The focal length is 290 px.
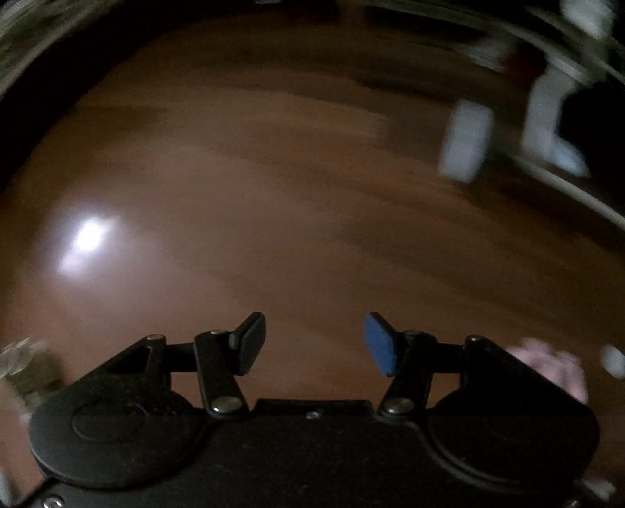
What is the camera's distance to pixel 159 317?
1.071ft

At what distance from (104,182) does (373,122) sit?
50.0cm

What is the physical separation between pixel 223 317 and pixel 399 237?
0.764 feet

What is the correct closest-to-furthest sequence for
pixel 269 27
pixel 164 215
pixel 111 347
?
pixel 111 347 → pixel 164 215 → pixel 269 27

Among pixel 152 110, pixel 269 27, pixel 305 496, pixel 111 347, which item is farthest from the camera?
pixel 269 27

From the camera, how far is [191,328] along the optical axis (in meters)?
0.320

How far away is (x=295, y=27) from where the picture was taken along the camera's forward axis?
2.145ft

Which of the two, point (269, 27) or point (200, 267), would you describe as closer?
point (200, 267)

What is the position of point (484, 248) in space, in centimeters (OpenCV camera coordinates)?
(22.0, -1.8, 34.2)

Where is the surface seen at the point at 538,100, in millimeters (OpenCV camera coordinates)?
(334, -244, 298)

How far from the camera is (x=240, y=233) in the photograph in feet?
1.206

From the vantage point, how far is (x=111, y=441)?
42 millimetres

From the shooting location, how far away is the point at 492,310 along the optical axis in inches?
12.16

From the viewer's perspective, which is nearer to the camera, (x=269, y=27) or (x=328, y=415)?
(x=328, y=415)

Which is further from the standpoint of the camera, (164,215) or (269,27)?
(269,27)

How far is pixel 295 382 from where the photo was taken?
0.954 ft

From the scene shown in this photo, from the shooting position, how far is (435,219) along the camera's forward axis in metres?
0.362

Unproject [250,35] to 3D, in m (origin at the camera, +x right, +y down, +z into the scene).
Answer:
(-0.193, -0.656, 0.648)

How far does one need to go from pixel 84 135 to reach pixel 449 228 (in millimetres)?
830

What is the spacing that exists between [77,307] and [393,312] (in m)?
0.451

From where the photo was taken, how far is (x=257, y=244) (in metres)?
0.360

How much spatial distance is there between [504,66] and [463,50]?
5.62 inches

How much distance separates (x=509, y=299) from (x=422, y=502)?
0.356m
